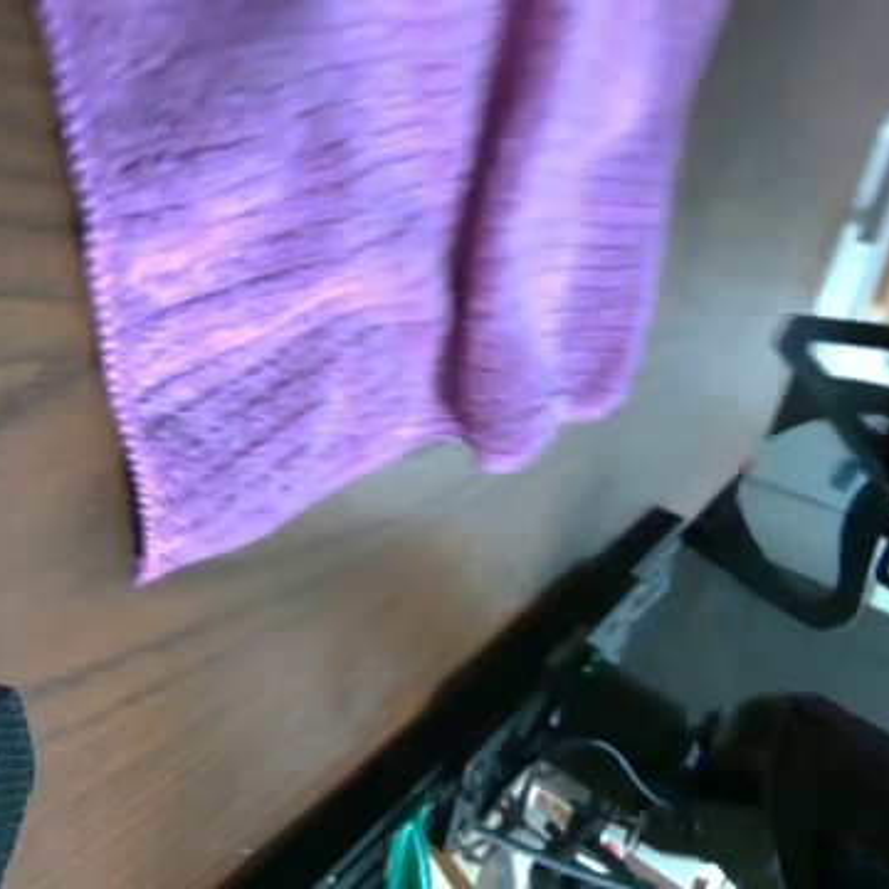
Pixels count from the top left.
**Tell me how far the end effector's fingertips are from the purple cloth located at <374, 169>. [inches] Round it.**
5 inches

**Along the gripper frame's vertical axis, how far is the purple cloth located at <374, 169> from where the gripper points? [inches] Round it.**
up: 2 inches

